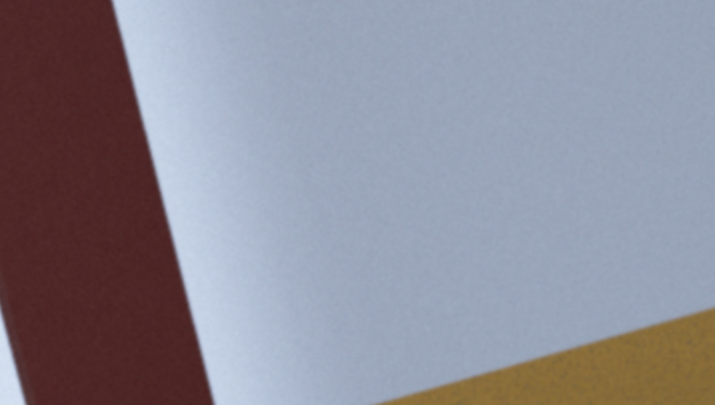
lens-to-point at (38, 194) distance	5.7 ft
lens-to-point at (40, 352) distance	5.7 ft
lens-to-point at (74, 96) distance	5.7 ft
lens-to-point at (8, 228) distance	5.7 ft
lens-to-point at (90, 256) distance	5.7 ft
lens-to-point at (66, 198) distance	5.7 ft
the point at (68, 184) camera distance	5.7 ft
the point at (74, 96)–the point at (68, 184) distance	0.3 ft
